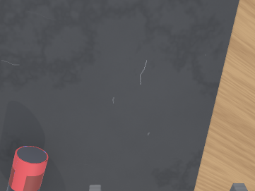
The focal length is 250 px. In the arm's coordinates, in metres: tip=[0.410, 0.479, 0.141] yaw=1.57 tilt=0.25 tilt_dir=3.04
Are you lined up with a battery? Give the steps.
Battery: at (25, 178)
Going straight down, the gripper lands at: (144, 127)
Offset right in the image ≈ -0.096 m
Offset up in the image ≈ -0.029 m
Image right, in the arm's axes = (cos(yaw), sin(yaw)) = (cos(1.57), sin(1.57)) = (0.001, 1.000)
Image up, in the arm's axes = (-sin(yaw), cos(yaw)) = (-1.000, 0.001)
Move = offset right · image right + offset up · image up = -0.096 · (0.001, 1.000) + (-0.029) · (-1.000, 0.001) = (0.029, -0.096) m
New position = tip + move = (0.410, 0.479) + (0.029, -0.096) = (0.439, 0.383) m
Distance to move = √(0.029² + (-0.096)²) = 0.100 m
Lined up (within 0.02 m)? 0.100 ≥ 0.02, so no
